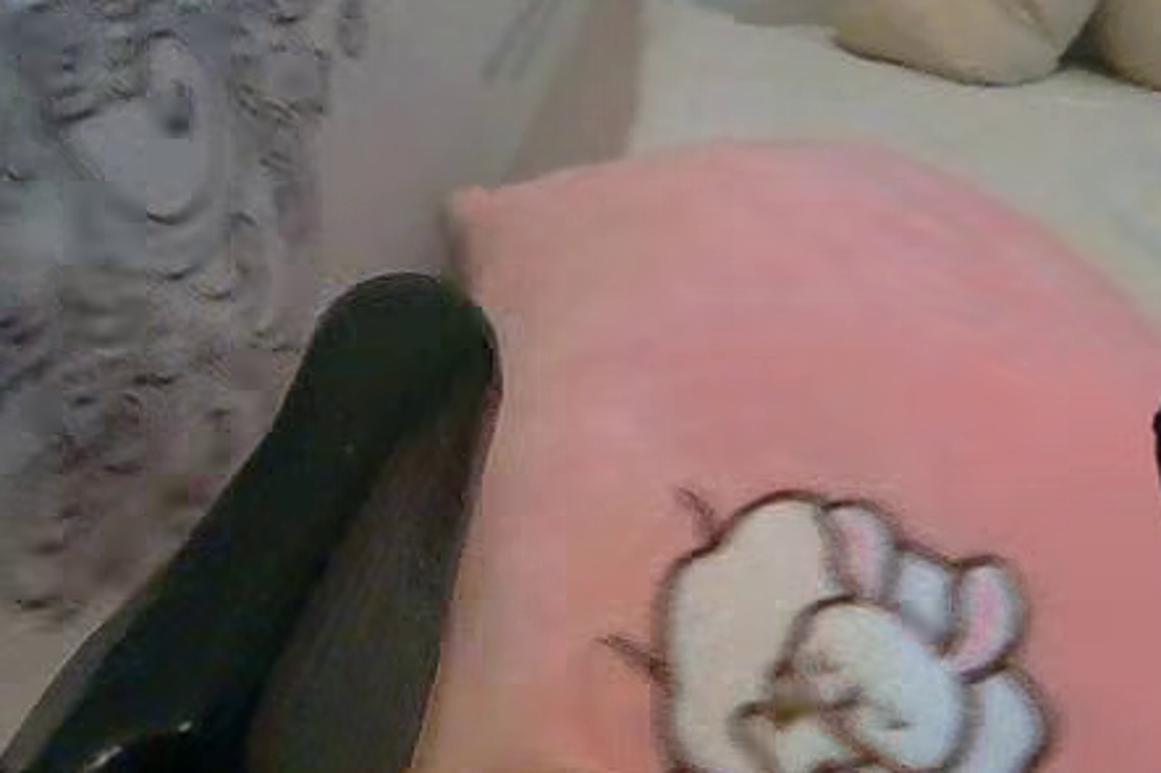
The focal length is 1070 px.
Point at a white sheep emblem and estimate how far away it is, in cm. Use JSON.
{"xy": [853, 714], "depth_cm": 18.9}
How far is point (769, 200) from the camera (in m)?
0.335
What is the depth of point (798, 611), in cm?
20.3
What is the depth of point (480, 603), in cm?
22.1
